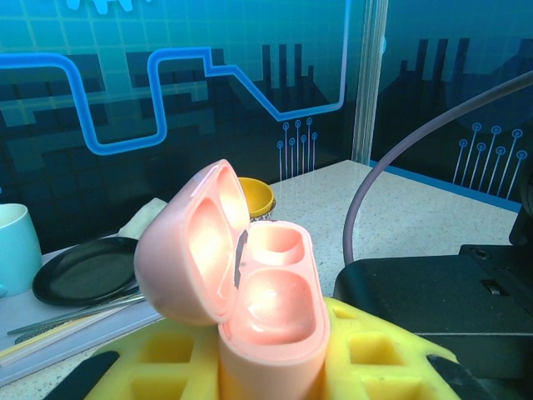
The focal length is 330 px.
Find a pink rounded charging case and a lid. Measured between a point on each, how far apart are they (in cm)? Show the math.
Pink rounded charging case: at (272, 321), depth ≈ 6.7 cm
Lid: at (187, 254), depth ≈ 5.1 cm
Offset in the image plane ≈ 2.1 cm
Depth offset = 6.7 - 5.1 = 1.6 cm
Distance = sqrt(offset in the image plane^2 + depth offset^2) = sqrt(2.1^2 + 1.6^2) = 2.6 cm
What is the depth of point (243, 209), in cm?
10.0
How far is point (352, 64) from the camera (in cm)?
80.6
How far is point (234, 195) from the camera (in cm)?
9.8
